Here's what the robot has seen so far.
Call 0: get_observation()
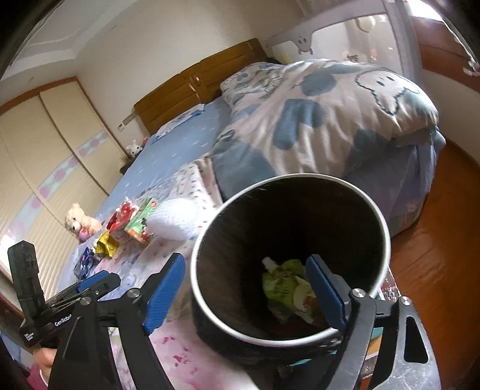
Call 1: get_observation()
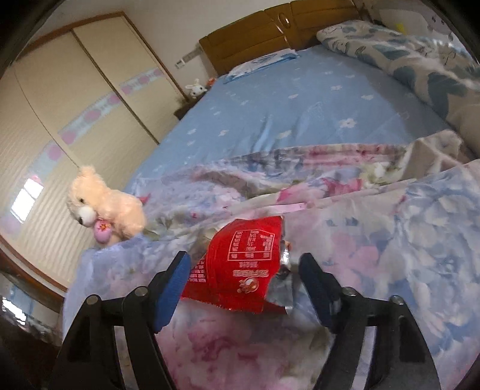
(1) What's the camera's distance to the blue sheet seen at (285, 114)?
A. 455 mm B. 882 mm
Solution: A.
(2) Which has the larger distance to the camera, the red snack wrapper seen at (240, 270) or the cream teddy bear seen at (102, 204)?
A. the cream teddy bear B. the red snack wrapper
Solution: A.
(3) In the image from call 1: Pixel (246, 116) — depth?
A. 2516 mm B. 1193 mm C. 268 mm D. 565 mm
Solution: D.
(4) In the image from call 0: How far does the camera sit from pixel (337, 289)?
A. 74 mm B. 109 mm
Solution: A.
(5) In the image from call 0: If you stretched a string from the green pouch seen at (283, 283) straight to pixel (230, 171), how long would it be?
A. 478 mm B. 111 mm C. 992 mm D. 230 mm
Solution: D.
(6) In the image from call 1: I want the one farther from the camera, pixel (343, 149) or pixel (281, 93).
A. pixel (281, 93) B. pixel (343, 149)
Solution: A.
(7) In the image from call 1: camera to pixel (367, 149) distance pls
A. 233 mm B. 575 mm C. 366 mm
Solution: A.
